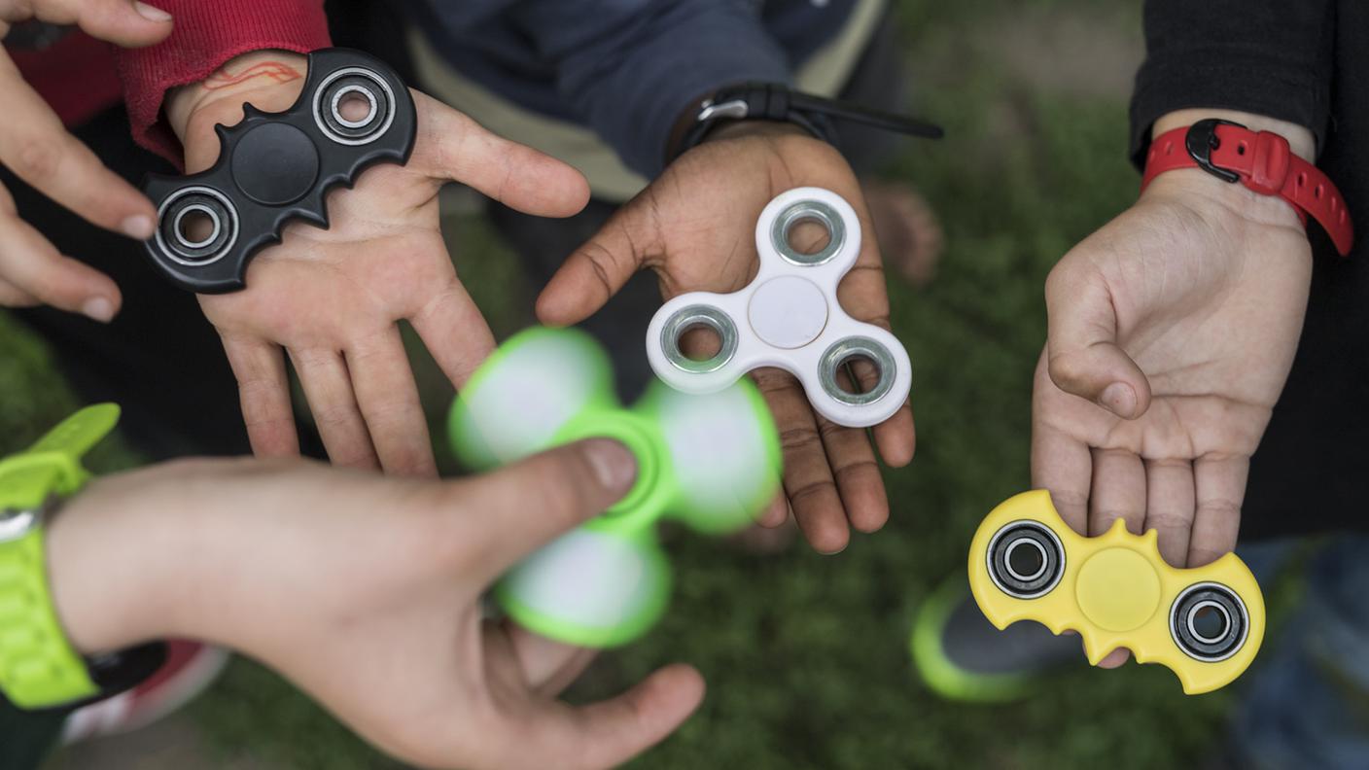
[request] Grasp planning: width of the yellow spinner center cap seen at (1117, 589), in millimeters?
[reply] Around 26 millimeters across.
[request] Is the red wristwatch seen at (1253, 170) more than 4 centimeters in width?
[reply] No.
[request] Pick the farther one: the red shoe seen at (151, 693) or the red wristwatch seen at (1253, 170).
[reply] The red shoe, by depth.
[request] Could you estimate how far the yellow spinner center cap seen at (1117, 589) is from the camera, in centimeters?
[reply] It's about 43.2 centimeters away.
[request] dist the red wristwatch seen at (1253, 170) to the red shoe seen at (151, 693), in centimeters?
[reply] Around 48.7 centimeters, point to point.
